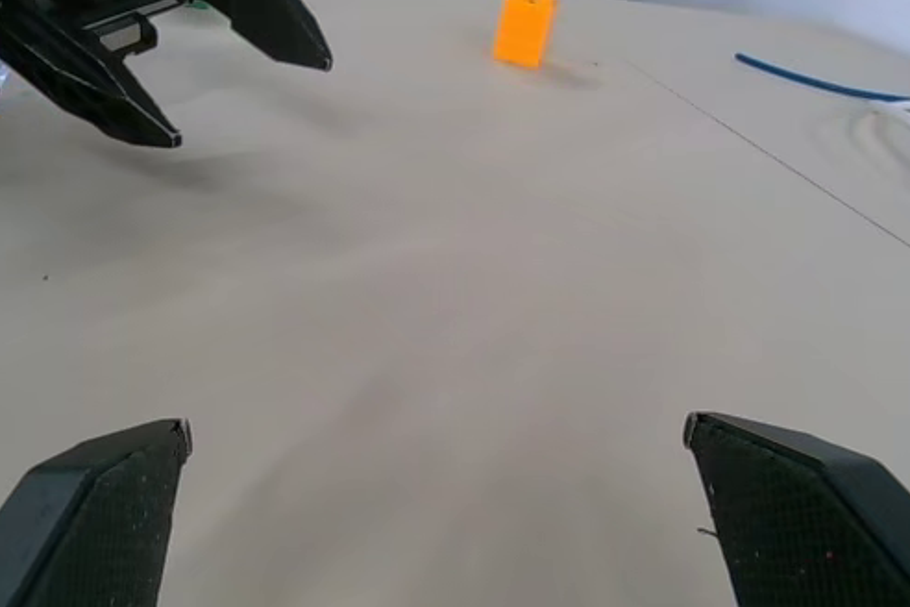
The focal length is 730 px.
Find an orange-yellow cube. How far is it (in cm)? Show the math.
Pixel: (526, 28)
Endpoints: (500, 21), (552, 32)
Span in pixels = √((552 - 500)² + (32 - 21)²) = 53 px
Real span ≈ 3.5 cm
Depth = focal length × real span / span in pixels = 730 × 3.5 / 53 = 48.2 cm
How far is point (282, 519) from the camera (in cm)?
16.1
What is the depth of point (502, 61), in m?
0.48
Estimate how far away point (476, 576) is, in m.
0.15
